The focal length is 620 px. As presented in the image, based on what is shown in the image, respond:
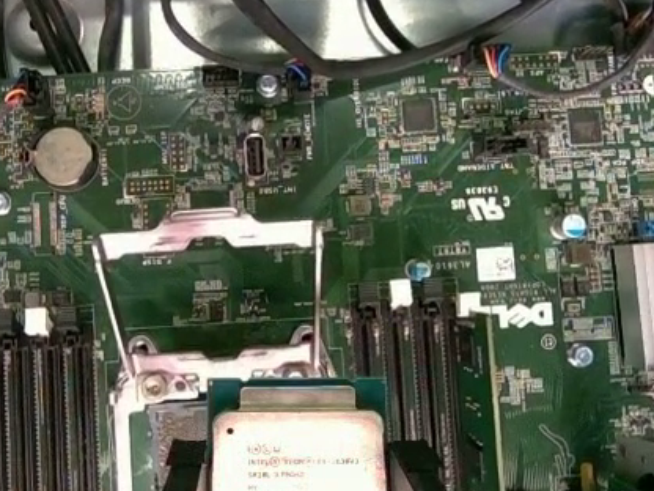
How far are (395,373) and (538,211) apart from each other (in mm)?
74

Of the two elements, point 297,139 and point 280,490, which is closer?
point 280,490

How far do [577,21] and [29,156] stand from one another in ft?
0.669

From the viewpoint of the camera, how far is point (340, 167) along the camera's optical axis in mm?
215

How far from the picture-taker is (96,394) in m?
0.202

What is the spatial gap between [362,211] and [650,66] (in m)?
0.115

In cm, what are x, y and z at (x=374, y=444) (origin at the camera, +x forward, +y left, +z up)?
(14.6, -1.1, -4.5)

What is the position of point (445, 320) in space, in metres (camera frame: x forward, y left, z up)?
(0.210, -0.038, -0.024)

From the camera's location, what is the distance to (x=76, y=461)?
0.656 ft

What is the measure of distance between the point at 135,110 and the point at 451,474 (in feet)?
0.530

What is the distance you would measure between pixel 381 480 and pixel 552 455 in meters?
0.099

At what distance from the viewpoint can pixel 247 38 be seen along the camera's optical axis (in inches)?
8.91

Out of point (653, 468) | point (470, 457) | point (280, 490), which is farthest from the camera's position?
point (470, 457)

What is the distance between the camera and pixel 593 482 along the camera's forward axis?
20.7cm

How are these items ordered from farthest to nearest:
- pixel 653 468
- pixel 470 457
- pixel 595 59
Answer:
pixel 595 59 → pixel 470 457 → pixel 653 468

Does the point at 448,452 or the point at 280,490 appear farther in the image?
the point at 448,452

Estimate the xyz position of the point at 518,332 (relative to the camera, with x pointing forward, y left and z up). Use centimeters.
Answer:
(21.9, -6.4, -2.9)

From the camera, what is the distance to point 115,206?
20.6 centimetres

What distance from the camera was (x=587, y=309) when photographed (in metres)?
0.222

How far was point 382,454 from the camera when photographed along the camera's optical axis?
14.6 cm

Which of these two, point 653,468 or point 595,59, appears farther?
point 595,59

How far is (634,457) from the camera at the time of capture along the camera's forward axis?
7.42 inches

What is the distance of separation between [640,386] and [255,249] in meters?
0.138
